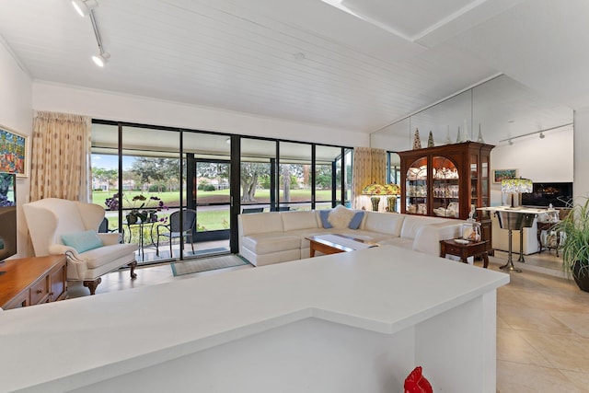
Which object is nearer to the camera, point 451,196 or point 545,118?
point 545,118

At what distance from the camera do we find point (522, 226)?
3764mm

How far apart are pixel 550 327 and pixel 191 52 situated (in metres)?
4.57

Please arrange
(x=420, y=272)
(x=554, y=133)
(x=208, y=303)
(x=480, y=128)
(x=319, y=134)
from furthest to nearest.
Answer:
(x=319, y=134)
(x=480, y=128)
(x=554, y=133)
(x=420, y=272)
(x=208, y=303)

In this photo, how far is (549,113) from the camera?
368 cm

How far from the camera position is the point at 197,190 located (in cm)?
503

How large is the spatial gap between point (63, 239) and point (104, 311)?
3.01 meters

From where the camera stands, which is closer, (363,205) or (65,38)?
(65,38)

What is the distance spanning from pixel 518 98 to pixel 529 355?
3.75 metres

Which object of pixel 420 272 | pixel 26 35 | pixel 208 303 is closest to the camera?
pixel 208 303

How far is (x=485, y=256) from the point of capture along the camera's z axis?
3.30 meters

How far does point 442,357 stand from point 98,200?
469 cm

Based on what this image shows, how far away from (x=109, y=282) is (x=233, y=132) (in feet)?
9.81

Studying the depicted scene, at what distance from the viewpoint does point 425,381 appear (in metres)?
0.99

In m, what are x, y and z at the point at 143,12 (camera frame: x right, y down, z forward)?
(-1.47, -1.79, 2.54)

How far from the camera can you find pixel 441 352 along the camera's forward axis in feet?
3.66

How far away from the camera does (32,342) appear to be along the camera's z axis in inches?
24.4

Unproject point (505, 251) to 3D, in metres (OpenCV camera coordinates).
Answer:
(3.50, 0.92, 4.33)

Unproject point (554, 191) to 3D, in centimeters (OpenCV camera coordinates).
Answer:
(369, -7, 371)

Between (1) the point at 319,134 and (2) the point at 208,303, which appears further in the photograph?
(1) the point at 319,134

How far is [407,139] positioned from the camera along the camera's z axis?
578cm

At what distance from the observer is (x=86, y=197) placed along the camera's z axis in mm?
3711

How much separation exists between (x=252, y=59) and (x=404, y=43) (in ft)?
6.82
